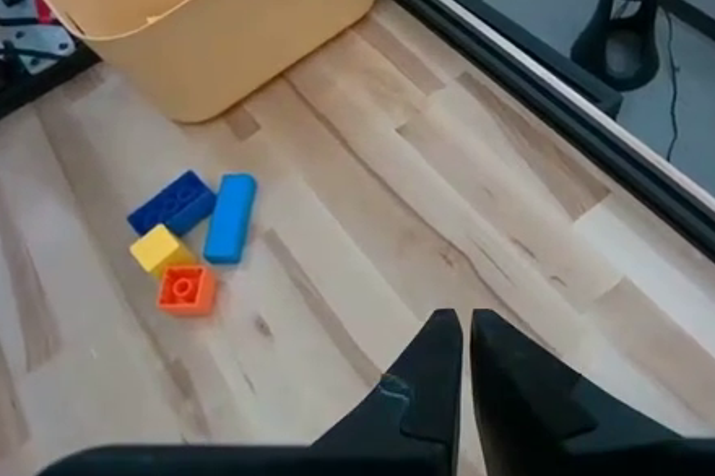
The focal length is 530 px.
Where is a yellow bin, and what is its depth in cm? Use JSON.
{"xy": [200, 23], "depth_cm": 39.7}
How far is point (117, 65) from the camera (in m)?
0.403
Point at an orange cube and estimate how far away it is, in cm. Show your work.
Location: (186, 291)
Edge pixels: (160, 290), (215, 290)
Size in the image = 215 - 160 = 55 px
Actual size ≈ 3.9 cm
Distance = focal length × actual size / size in the image = 530 × 3.9 / 55 = 37.6 cm
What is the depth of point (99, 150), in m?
0.487
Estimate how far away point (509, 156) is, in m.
0.428
